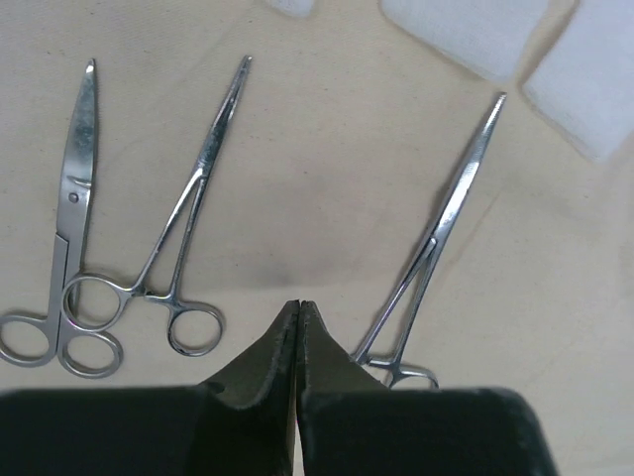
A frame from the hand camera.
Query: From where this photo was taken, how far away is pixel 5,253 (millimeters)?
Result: Around 148 millimeters
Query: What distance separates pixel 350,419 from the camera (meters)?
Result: Around 0.032 meters
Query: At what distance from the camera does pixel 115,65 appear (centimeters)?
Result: Around 12.2 centimeters
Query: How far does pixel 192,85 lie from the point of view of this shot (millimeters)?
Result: Around 126 millimeters
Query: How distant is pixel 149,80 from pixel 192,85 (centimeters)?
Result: Around 1.4 centimeters
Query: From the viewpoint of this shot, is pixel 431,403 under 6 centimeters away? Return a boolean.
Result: True
